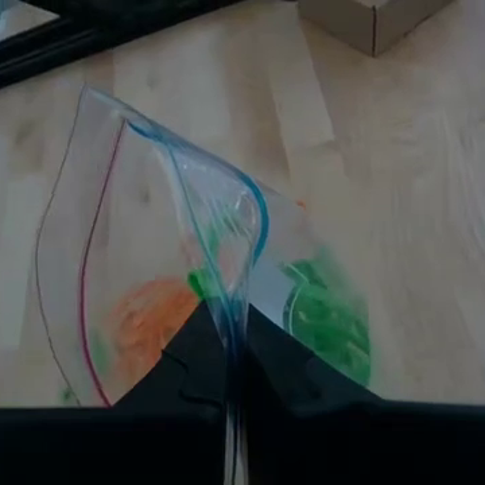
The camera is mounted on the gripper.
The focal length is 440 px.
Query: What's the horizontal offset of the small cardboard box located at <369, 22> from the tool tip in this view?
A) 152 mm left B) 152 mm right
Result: B
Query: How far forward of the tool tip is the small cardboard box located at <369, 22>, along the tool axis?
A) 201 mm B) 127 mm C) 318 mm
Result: C
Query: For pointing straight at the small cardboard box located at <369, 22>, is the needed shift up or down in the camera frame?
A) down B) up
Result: B
